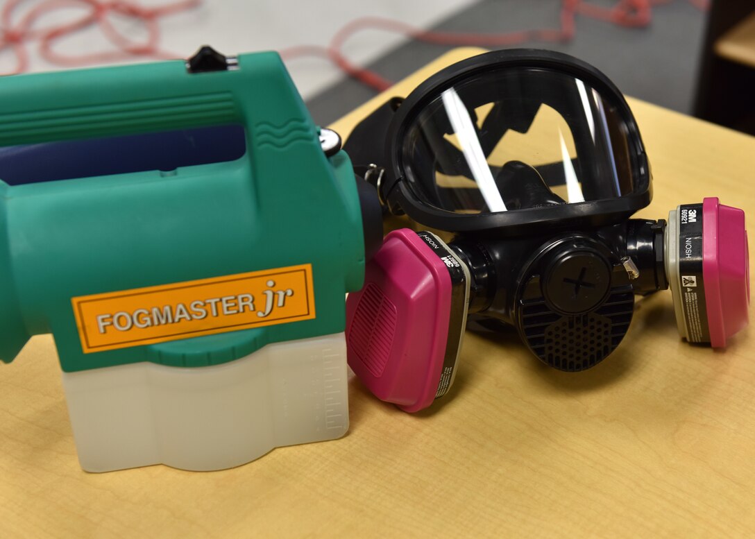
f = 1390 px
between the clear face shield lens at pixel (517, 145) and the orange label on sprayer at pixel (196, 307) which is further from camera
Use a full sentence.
Measured from the camera, the farther of the clear face shield lens at pixel (517, 145) and the orange label on sprayer at pixel (196, 307) is the clear face shield lens.
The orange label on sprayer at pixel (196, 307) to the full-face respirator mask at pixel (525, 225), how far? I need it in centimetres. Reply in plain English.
Straight-line distance, the orange label on sprayer at pixel (196, 307) to the full-face respirator mask at pixel (525, 225): 21.1 cm.
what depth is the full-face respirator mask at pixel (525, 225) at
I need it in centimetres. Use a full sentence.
From where the picture was taken, the full-face respirator mask at pixel (525, 225) is about 85.4 cm away.
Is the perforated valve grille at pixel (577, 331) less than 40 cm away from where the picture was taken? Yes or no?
No.
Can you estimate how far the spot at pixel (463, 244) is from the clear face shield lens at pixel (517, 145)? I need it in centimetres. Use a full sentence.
The vector from the clear face shield lens at pixel (517, 145) to the spot at pixel (463, 244) has a length of 8.8 cm.
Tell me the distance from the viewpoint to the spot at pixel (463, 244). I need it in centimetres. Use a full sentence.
The distance from the camera to the spot at pixel (463, 244) is 88.1 cm.
